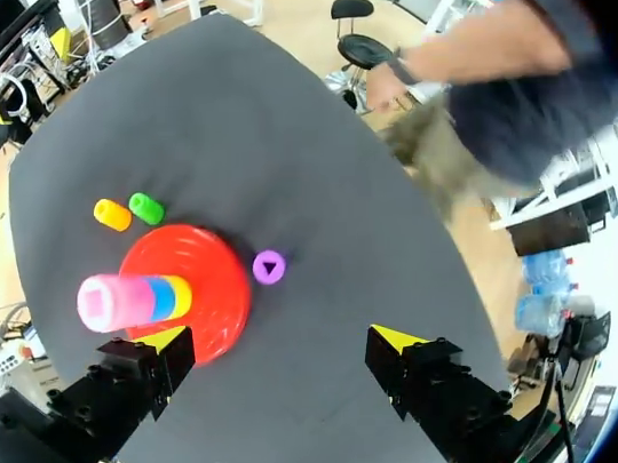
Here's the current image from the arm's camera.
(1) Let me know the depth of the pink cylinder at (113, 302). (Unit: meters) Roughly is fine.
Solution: 0.11 m
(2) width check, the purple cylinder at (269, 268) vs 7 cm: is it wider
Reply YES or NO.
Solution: NO
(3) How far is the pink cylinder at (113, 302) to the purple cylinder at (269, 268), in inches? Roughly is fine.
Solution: 6 in
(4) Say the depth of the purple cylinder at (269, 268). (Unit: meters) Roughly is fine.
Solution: 0.24 m
